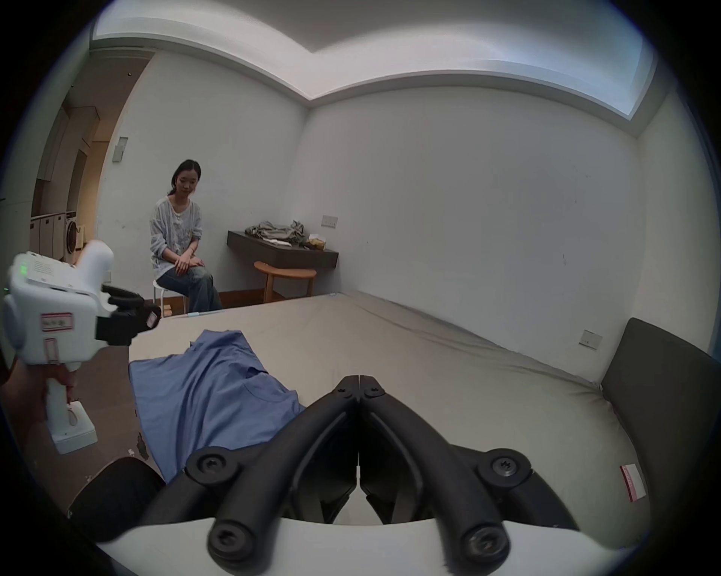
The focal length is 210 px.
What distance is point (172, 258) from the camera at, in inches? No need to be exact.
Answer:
37 in
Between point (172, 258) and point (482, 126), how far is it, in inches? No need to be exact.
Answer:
86 in
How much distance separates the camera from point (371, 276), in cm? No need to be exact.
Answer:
164 cm
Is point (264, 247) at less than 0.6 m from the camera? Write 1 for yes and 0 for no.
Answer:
0
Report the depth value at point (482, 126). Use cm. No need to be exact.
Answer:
104 cm
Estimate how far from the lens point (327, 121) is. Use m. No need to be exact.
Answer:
1.76 m
